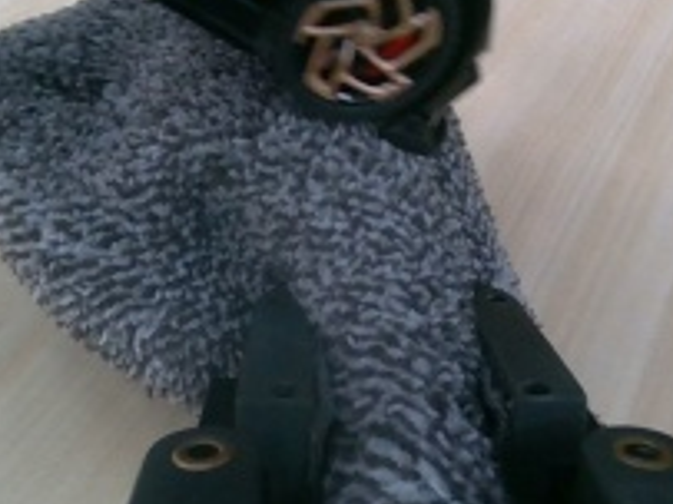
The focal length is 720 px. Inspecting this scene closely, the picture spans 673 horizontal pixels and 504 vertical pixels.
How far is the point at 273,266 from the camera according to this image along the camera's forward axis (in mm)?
102

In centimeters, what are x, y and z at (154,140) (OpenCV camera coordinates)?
(-2.8, -1.7, 11.2)

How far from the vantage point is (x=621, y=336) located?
18.2 cm

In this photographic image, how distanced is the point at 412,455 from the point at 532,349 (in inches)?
0.77

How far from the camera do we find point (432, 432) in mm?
80

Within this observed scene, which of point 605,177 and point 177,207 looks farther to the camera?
point 605,177

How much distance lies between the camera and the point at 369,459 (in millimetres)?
79

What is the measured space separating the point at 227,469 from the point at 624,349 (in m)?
0.139

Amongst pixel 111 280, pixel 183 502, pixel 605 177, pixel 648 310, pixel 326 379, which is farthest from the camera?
pixel 605 177

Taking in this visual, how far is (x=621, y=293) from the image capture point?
0.623ft

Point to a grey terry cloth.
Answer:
(273, 247)

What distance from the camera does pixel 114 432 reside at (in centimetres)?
13.8

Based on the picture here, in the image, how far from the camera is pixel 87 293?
0.347ft

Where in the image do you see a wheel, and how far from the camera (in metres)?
(372, 31), 0.081 metres

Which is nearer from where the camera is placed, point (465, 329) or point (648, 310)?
point (465, 329)

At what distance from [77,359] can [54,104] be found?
5.4 cm

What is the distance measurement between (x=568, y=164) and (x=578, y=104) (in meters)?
0.028

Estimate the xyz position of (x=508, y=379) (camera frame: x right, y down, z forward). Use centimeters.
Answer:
(1.9, 1.4, 7.9)

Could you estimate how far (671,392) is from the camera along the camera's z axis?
0.577 ft
